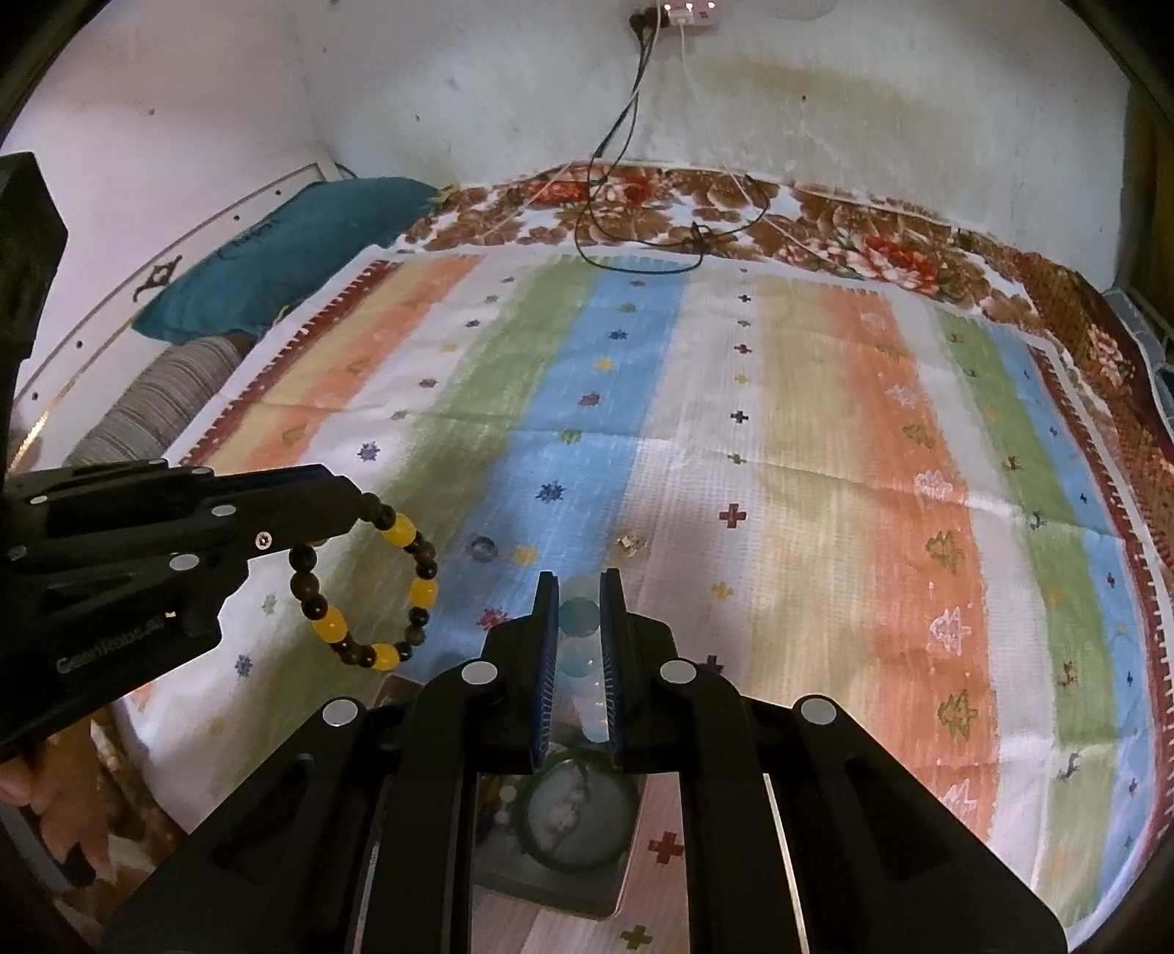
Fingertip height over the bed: 15.1 cm.
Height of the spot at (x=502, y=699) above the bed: 19.3 cm.
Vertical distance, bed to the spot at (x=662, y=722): 19.2 cm.
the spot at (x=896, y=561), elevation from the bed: 0.0 cm.
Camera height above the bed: 27.3 cm.
